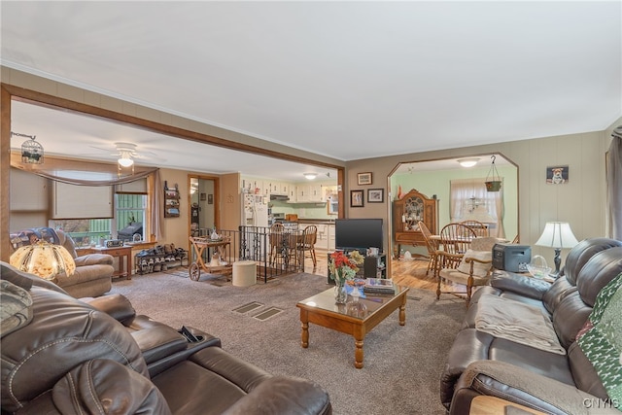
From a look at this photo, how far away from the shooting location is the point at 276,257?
5.95 metres

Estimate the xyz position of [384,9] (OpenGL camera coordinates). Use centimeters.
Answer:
(36, 97, -136)

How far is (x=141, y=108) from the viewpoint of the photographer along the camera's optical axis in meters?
2.54

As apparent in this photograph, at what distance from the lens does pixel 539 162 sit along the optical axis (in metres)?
3.83

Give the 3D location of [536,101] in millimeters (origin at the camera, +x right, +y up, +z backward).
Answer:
(2063, 967, -2543)

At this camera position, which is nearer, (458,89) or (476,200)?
(458,89)

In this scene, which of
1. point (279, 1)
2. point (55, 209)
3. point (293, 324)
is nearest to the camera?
point (279, 1)

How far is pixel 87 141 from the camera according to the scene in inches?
156

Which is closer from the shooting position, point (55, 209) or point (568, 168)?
point (568, 168)

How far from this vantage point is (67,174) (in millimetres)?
5062

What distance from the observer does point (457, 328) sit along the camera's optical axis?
2998 mm

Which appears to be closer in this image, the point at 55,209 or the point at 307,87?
the point at 307,87

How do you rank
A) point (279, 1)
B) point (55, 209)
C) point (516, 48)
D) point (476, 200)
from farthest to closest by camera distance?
point (476, 200)
point (55, 209)
point (516, 48)
point (279, 1)

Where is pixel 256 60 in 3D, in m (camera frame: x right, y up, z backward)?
(-0.36, 0.96, -1.83)

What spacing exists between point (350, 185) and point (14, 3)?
15.9 ft

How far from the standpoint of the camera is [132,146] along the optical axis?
4160 mm

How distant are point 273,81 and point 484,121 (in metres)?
2.42

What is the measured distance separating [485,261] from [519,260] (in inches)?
16.7

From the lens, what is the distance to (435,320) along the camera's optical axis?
10.6 ft

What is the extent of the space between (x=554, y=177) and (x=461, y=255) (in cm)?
160

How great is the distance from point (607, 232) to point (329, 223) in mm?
5881

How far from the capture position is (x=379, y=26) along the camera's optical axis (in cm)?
149

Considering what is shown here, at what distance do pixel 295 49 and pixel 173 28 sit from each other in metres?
0.68
